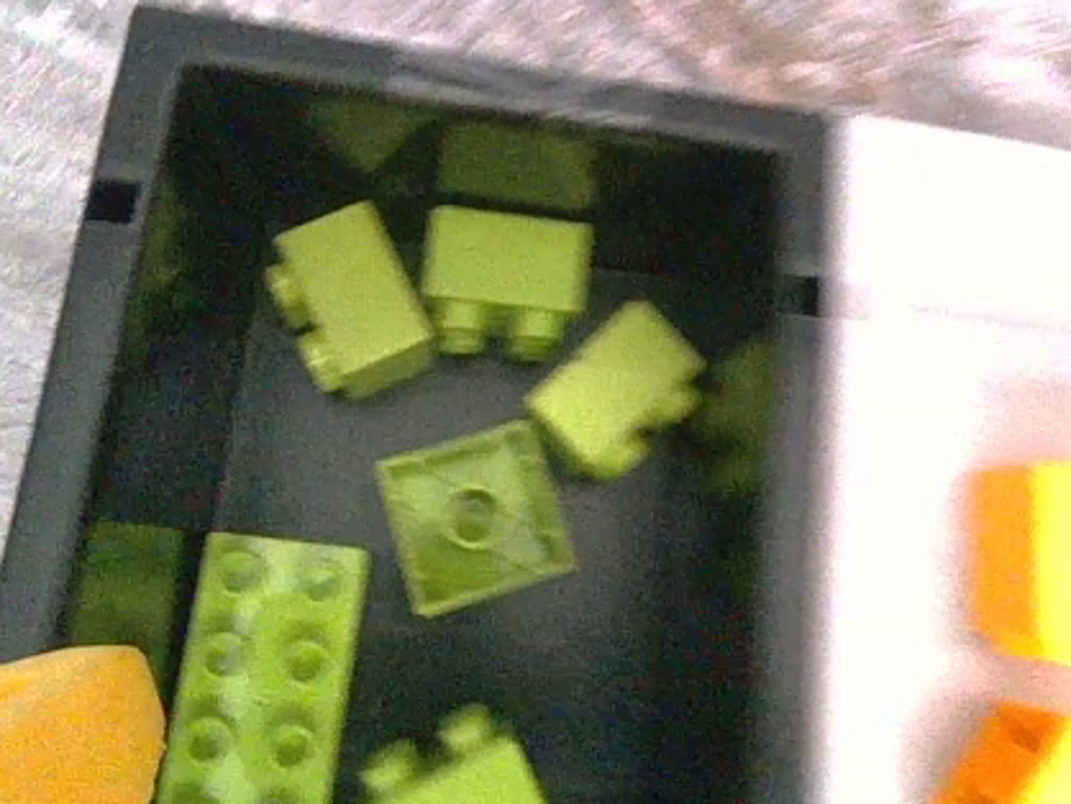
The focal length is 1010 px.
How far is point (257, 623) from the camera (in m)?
0.20
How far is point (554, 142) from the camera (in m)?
0.18
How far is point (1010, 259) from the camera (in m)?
0.21
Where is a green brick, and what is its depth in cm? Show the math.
Pixel: (247, 782)
Endpoints: (177, 693), (341, 720)
Apparent span = √((341 − 177)² + (720 − 693)²) = 166 px
Physical span ≈ 3.2 cm
Depth = focal length × physical span / apparent span = 1010 × 3.2 / 166 = 19.5 cm
